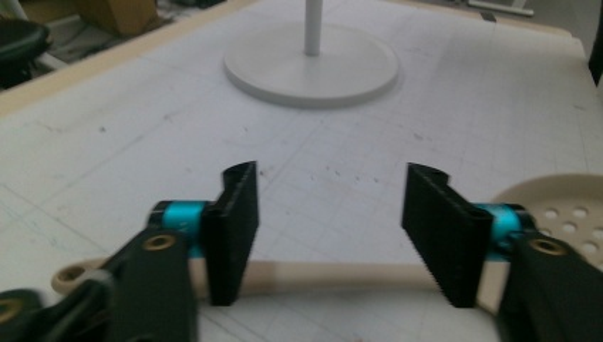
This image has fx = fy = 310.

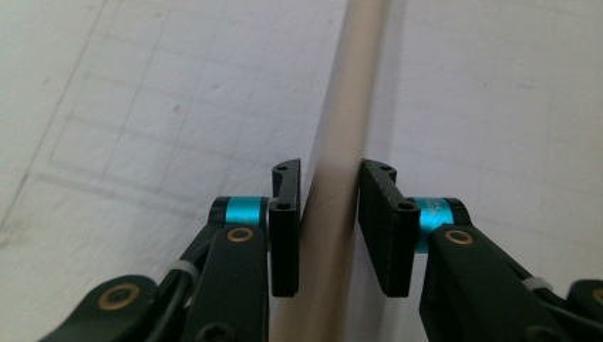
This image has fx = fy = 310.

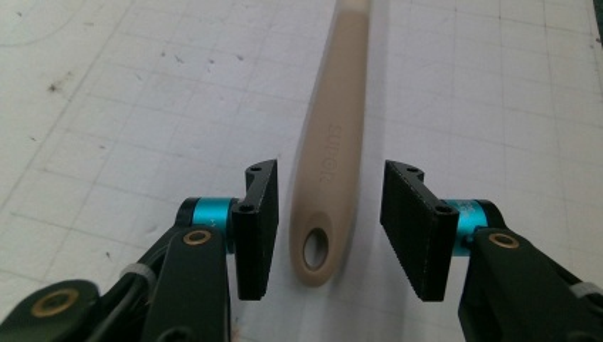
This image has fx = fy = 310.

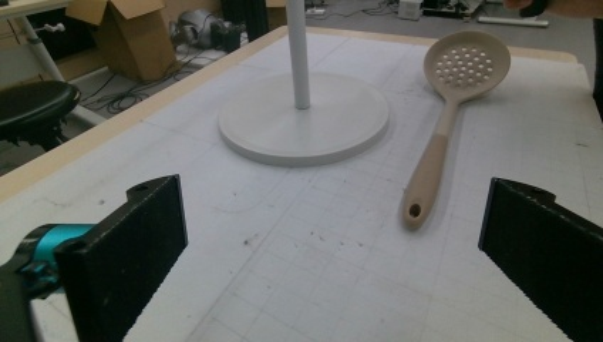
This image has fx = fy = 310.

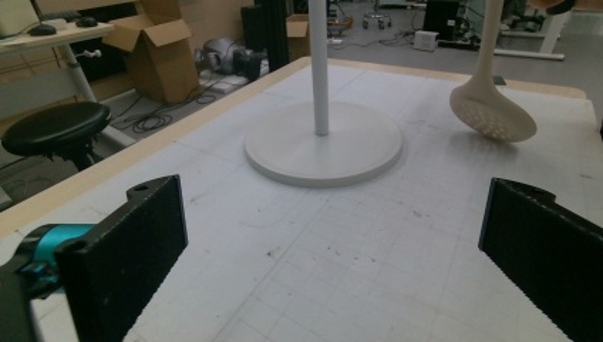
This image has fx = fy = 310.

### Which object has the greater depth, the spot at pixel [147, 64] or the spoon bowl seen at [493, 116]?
The spot at pixel [147, 64]

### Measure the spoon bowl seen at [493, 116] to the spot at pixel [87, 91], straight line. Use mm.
1952mm

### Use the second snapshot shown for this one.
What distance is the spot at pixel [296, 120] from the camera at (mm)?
128mm

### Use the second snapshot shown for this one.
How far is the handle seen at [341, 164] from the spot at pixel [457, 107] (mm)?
63mm

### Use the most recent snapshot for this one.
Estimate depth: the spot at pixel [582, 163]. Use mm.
353mm

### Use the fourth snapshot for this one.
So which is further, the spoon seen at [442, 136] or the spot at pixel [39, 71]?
The spot at pixel [39, 71]

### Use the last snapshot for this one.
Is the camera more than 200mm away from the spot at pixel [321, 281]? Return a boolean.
True

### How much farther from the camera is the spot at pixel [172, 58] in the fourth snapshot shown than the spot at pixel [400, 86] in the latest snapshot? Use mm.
1615mm

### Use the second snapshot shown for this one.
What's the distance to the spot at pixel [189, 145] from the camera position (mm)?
126mm

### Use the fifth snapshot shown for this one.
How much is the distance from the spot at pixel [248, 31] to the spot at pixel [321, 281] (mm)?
3115mm

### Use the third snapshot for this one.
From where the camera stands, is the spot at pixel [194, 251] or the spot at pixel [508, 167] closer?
The spot at pixel [194, 251]

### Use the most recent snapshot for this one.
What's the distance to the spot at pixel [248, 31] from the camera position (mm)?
2966mm

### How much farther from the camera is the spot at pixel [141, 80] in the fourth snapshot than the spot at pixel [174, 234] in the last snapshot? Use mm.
2003mm

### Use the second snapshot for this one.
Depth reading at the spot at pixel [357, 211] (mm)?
103mm

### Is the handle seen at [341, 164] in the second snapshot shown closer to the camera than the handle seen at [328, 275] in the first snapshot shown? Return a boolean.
True

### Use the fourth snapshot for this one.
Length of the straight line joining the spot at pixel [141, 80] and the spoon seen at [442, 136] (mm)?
2232mm

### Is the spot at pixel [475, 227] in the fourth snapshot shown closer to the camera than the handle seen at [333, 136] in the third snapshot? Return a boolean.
False

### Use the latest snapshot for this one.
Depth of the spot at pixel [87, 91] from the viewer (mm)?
1677mm

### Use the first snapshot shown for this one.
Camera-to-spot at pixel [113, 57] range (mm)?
378mm

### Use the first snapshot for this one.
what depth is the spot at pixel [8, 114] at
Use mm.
287mm

